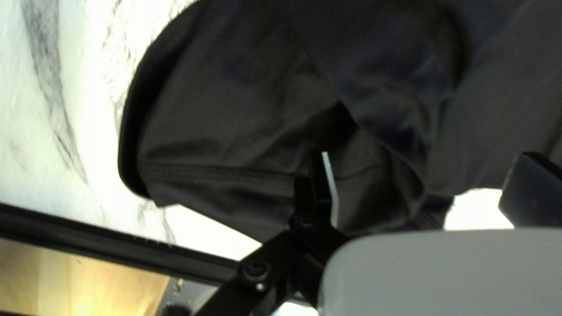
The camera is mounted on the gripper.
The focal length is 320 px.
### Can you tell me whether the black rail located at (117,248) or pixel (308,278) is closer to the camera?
pixel (308,278)

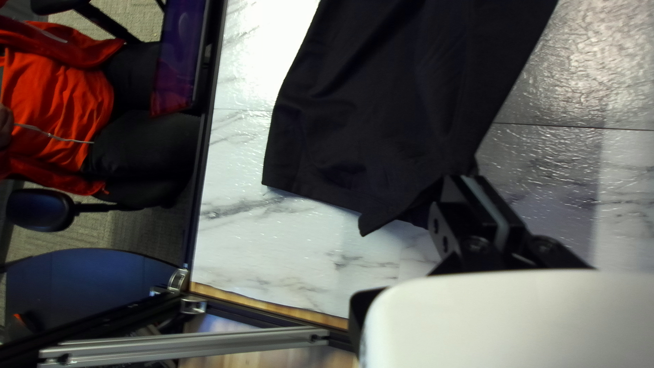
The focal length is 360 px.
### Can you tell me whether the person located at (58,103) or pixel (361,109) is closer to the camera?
pixel (361,109)

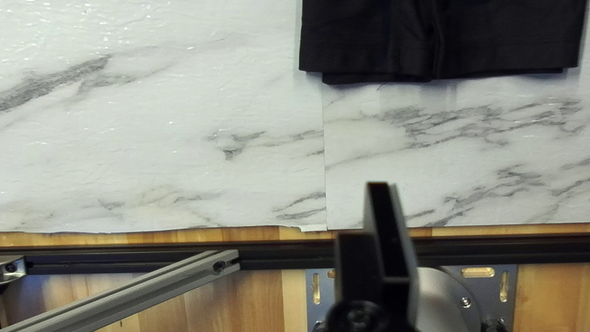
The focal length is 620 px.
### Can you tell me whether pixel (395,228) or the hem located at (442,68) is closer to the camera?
pixel (395,228)

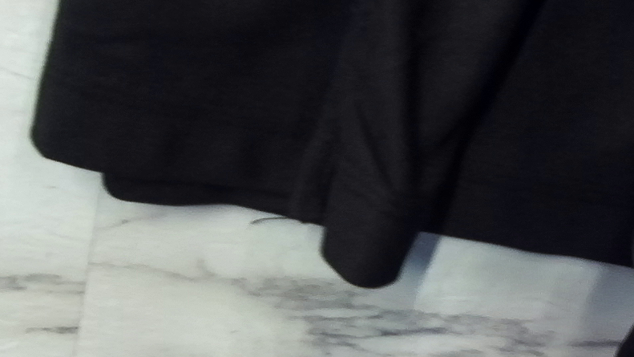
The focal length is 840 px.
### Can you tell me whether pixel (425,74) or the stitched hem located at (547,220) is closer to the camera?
pixel (425,74)

